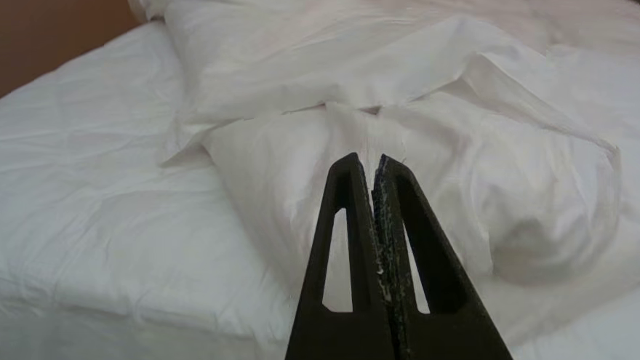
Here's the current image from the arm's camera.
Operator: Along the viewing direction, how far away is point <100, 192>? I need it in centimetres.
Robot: Approx. 66.3 cm.
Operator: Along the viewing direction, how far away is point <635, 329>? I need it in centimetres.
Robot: Approx. 49.6 cm.
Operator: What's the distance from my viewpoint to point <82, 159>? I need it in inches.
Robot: Approx. 28.7 in.
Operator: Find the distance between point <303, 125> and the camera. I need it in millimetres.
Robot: Approx. 579 mm.
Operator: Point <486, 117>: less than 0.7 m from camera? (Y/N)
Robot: Y.
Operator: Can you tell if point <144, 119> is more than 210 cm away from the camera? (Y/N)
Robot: N.
